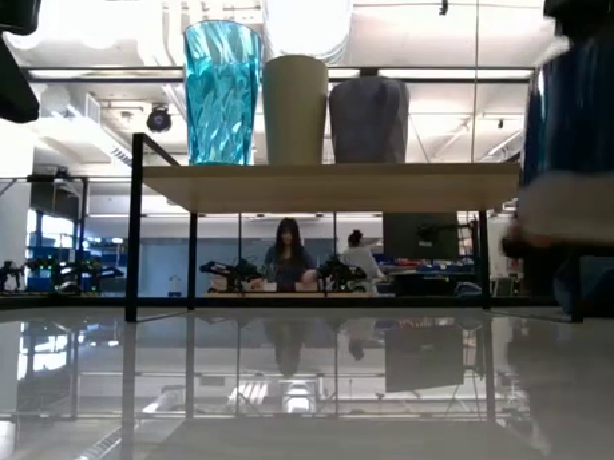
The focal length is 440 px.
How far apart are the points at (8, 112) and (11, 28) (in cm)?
11.2
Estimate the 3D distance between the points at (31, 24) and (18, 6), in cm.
1.3
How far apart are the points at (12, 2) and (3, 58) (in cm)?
8.9
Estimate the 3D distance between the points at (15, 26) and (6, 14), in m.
0.009
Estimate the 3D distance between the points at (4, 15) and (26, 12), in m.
0.01
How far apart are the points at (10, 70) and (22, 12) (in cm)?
9.7
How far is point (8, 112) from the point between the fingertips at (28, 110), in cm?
0.8
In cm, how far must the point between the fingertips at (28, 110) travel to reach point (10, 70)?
2.0
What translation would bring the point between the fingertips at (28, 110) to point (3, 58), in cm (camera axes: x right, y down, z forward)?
-1.1, -2.4, -0.2
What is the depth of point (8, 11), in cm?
26.6
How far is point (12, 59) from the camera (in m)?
0.21
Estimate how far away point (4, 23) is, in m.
0.27
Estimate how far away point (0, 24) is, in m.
0.27
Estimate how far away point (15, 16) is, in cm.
27.1
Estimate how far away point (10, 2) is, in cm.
26.3
